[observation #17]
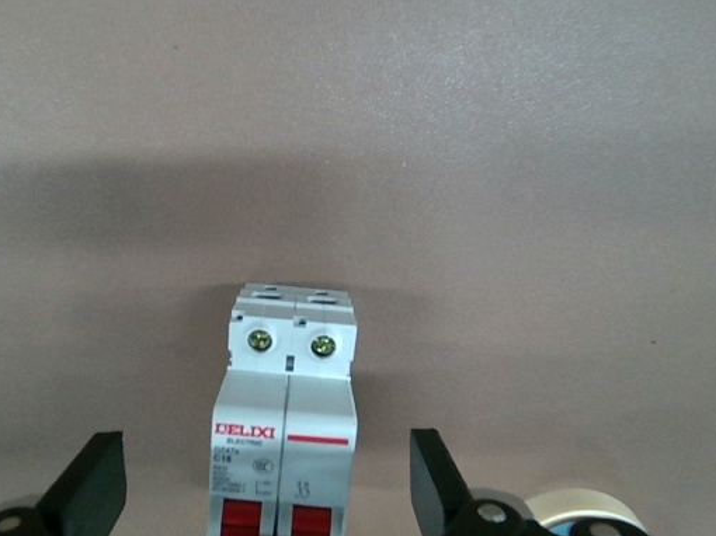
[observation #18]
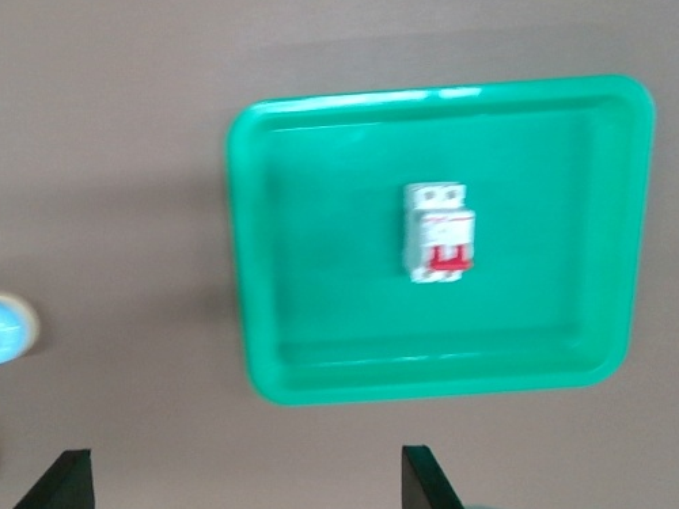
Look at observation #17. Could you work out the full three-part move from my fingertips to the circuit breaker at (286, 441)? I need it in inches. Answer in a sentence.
For the jaws to reach the circuit breaker at (286, 441), they need to travel 0 in right, 1 in up and 1 in back.

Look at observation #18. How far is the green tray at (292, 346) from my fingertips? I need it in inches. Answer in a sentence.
The distance from the fingertips to the green tray at (292, 346) is 13 in.

